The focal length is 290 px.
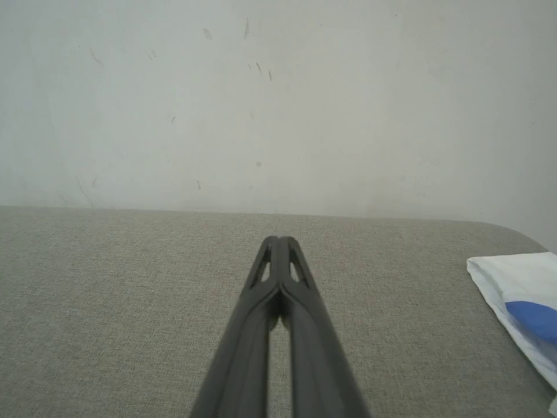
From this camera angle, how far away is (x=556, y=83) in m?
0.43

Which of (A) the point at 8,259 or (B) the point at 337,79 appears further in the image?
(B) the point at 337,79

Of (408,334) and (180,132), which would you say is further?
(180,132)

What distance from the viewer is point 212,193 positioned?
0.58 metres

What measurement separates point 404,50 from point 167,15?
1.209ft

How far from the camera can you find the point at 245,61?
460mm

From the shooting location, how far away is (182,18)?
43.9 cm

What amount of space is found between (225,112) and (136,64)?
0.17m

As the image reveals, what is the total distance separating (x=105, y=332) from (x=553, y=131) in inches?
26.89

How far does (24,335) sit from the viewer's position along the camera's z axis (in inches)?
8.93

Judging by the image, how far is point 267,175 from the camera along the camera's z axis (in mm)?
550

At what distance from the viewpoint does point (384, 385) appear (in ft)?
0.66

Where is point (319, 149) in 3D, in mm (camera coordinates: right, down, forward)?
(73, -108, 516)

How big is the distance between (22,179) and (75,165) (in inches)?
5.72

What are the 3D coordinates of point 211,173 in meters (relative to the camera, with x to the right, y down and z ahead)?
(-0.131, -0.070, 0.560)

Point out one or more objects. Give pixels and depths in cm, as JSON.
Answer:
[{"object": "garment", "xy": [549, 290], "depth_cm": 25.6}]

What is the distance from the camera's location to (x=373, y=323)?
0.25m

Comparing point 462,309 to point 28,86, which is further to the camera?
point 28,86
